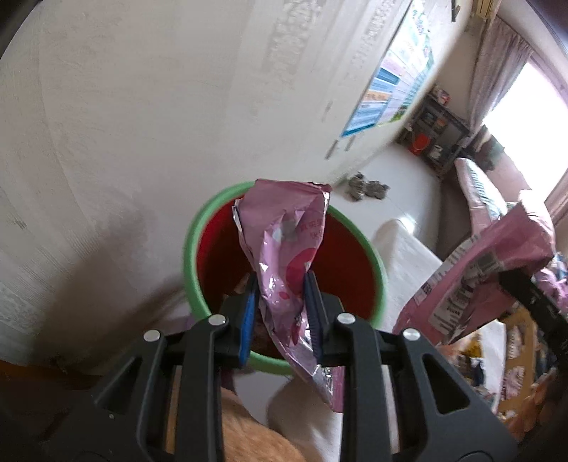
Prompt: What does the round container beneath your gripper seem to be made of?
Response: It seems to be made of plastic.

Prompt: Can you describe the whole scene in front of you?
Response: My dark gripper fingers are over a round container with a green rim and a red inside, and a crumpled pinkish wrapper is between them. A plain pale wall is on the left, and another pink wrapper is on the right next to a second dark gripper. Further back there are a colourful sheet on the wall, a bright window with a curtain, and assorted clutter.

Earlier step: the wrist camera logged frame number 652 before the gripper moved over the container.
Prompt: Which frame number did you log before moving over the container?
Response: Frame 652

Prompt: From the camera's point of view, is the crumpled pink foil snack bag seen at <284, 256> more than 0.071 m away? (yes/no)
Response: yes

